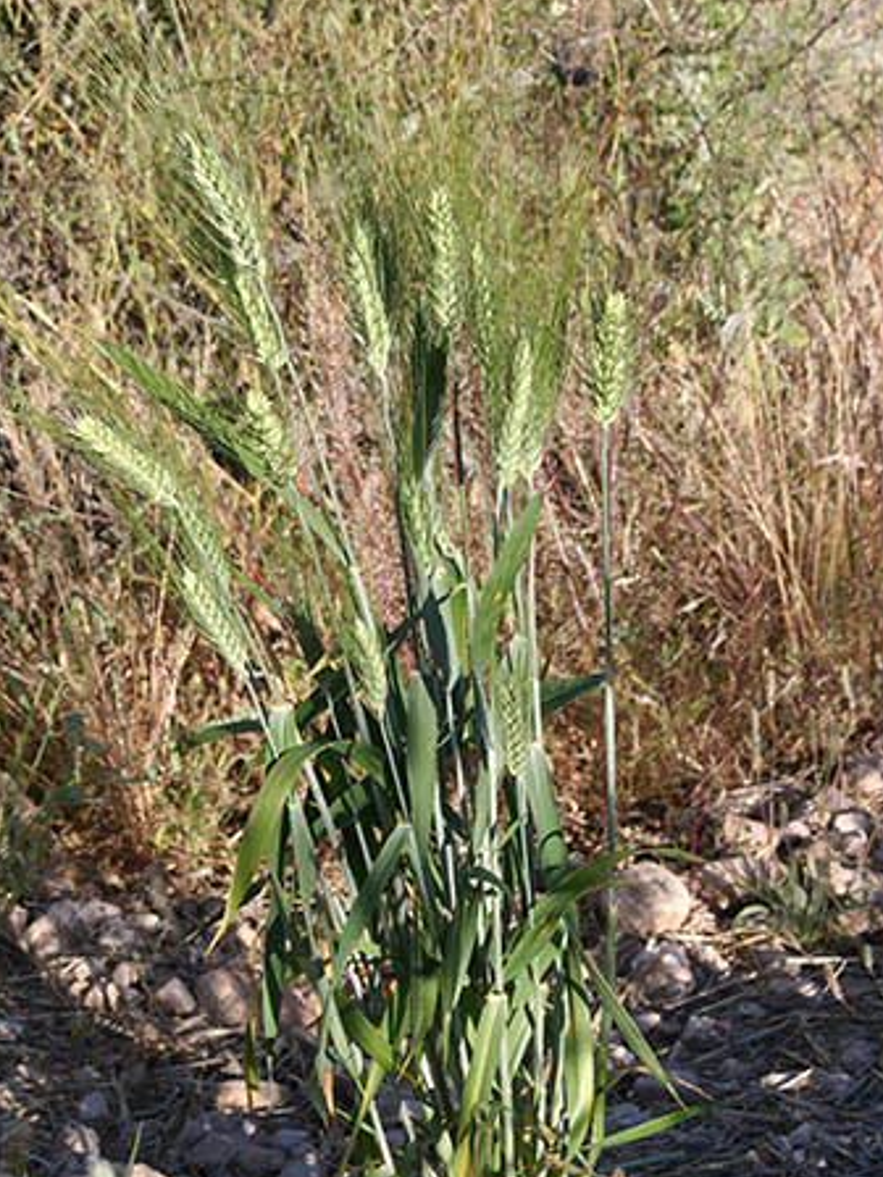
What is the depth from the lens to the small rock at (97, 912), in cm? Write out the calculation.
Opposite edges: (78, 914), (122, 914)
True size parallel to the image plane ≈ 7.3 cm
Size in pixels = 122 - 78 = 44 px
Focal length ≈ 1660 px
Distance = focal length * true size / size in pixels = 1660 * 7.3 / 44 = 275.4 cm
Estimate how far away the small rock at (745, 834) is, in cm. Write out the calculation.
Opposite edges: (720, 827), (776, 846)
True size parallel to the image plane ≈ 9.9 cm
Size in pixels = sqrt((776 - 720)^2 + (846 - 827)^2) = 59 px
Distance = focal length * true size / size in pixels = 1660 * 9.9 / 59 = 278.5 cm
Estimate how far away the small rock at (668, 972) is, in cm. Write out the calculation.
Opposite edges: (665, 940), (665, 1005)
True size parallel to the image plane ≈ 9.9 cm
Size in pixels = 1005 - 940 = 65 px
Distance = focal length * true size / size in pixels = 1660 * 9.9 / 65 = 252.8 cm
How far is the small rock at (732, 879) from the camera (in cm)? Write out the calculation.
Opposite edges: (695, 876), (768, 876)
True size parallel to the image plane ≈ 12.0 cm
Size in pixels = 768 - 695 = 73 px
Distance = focal length * true size / size in pixels = 1660 * 12.0 / 73 = 272.9 cm
